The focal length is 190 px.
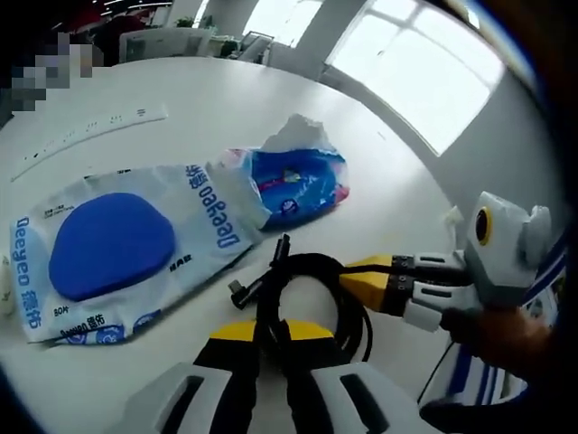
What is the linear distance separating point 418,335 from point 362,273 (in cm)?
14.9

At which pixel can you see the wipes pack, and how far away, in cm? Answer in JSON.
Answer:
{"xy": [117, 249], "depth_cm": 10.2}

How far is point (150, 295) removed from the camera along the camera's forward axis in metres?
0.104

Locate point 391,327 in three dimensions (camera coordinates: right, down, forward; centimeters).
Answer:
(12.1, 10.9, 16.4)

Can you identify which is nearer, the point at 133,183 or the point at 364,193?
the point at 133,183

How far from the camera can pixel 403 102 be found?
1.245 m

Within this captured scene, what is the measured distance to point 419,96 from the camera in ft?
3.535

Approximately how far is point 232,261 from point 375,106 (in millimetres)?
2014

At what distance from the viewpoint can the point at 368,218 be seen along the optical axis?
235 mm

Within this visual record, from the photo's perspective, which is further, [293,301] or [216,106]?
[216,106]

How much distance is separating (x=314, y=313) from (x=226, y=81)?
0.464 meters

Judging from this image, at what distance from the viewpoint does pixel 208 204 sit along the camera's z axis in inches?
6.19

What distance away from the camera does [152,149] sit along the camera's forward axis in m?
0.171

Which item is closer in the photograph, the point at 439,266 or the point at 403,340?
the point at 439,266

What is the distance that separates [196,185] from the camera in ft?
0.529

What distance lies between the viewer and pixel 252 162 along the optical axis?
0.545ft

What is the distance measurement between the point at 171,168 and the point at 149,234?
0.237ft

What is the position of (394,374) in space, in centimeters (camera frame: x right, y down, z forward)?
(12.3, 15.9, 13.4)
